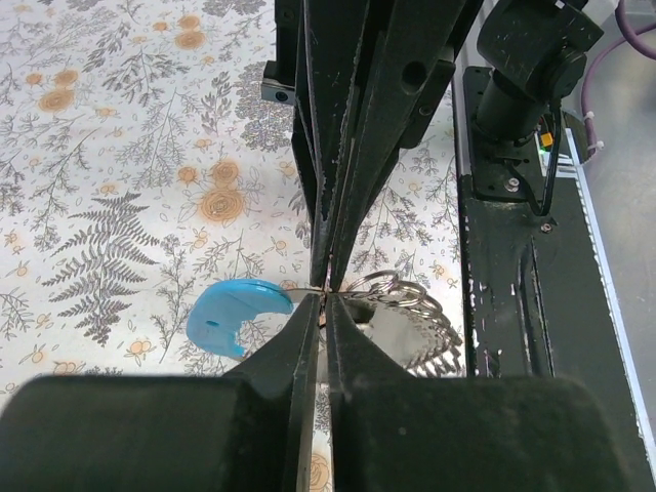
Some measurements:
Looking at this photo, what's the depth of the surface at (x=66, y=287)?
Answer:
35.1 cm
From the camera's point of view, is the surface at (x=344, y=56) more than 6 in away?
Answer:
No
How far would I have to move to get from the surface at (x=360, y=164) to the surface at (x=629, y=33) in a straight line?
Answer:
35.7 cm
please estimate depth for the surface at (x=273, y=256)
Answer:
36.8 cm
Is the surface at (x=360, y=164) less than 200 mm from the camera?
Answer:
Yes
